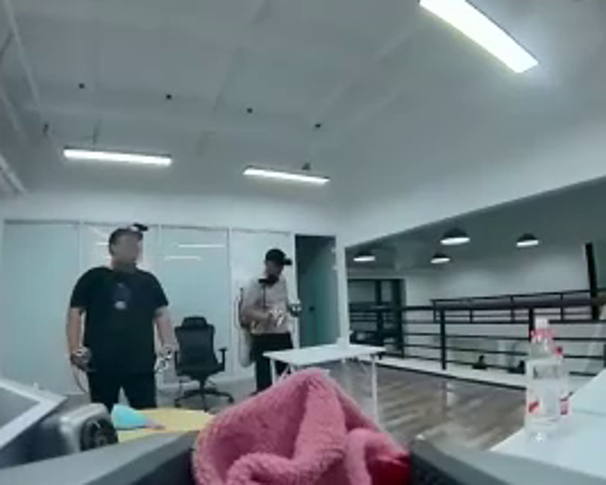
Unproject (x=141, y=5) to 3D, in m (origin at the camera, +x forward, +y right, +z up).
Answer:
(2.450, -1.362, 2.040)

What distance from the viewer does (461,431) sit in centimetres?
227.5

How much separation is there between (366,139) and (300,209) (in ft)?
5.03

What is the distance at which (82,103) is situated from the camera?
355.2cm

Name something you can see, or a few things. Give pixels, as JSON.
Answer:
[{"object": "cloth", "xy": [291, 483]}]

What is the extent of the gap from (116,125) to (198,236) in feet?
6.21

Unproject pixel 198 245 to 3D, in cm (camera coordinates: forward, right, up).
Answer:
(480.0, -150.6, -4.1)

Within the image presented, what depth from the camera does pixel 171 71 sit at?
3.36 m

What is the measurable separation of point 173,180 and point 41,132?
6.298 ft

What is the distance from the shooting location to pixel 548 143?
3.00m

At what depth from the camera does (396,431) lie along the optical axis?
7.935 ft

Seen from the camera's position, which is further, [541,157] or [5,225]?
[5,225]

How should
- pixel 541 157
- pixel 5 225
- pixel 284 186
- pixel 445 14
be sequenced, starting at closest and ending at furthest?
pixel 445 14 < pixel 541 157 < pixel 5 225 < pixel 284 186

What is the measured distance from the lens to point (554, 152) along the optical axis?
9.658ft

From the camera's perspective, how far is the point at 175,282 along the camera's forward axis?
456.1 cm

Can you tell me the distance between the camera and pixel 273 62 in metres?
3.39

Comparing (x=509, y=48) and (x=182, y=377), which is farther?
(x=182, y=377)

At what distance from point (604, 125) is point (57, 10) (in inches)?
195.64
